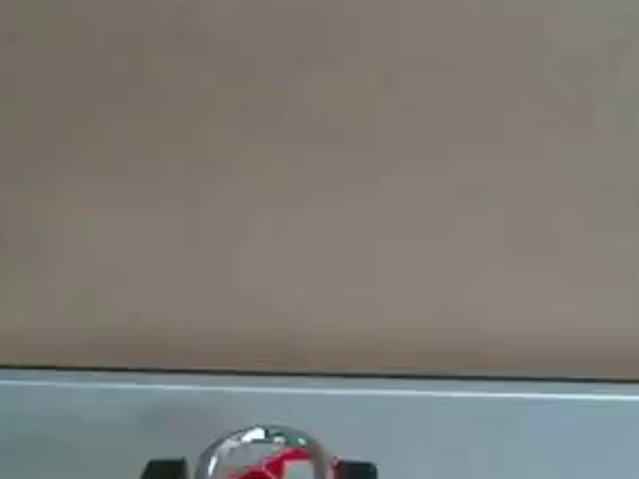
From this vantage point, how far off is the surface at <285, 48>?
20.1 cm
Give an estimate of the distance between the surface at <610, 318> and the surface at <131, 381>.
12.4 cm
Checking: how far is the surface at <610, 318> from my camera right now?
22.3 cm
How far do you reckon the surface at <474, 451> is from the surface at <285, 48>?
10.1 cm
